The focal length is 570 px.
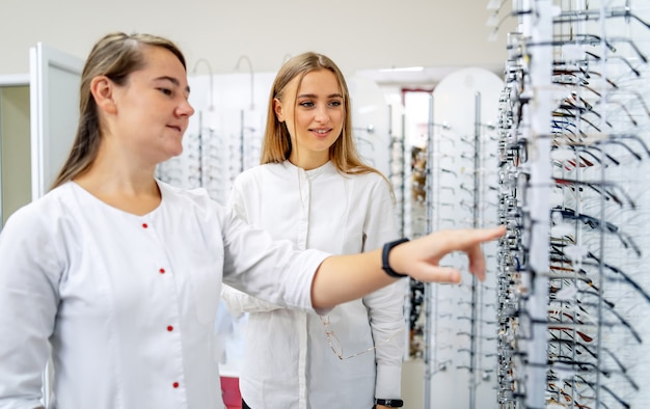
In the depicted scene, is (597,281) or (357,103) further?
(357,103)

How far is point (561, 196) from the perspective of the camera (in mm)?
1232

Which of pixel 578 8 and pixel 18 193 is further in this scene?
pixel 18 193

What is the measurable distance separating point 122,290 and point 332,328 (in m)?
0.61

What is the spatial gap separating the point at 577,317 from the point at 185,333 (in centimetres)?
78

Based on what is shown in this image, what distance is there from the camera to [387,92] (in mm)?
2783

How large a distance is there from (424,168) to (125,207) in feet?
5.75

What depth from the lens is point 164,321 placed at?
108cm

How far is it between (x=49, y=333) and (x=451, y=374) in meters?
1.96

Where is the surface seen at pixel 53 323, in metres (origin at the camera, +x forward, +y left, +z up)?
(1.04, 0.50, -0.22)

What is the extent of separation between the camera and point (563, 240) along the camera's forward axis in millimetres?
1103

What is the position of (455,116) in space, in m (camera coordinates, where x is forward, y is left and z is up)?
(2.58, -0.59, 0.40)

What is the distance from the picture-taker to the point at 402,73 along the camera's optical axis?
9.10 feet

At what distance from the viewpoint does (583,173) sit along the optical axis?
1305 millimetres

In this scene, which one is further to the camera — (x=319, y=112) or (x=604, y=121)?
(x=319, y=112)

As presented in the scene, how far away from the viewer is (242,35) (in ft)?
9.98

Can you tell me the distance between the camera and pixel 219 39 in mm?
3070

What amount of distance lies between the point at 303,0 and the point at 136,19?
3.13ft

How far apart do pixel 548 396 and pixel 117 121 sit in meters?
1.04

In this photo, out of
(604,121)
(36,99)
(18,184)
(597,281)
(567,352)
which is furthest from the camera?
(18,184)

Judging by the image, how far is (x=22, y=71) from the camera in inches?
130

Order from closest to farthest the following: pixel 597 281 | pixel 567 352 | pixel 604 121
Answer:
1. pixel 604 121
2. pixel 597 281
3. pixel 567 352

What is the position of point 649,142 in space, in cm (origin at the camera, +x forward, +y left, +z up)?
(105, -60, 11)
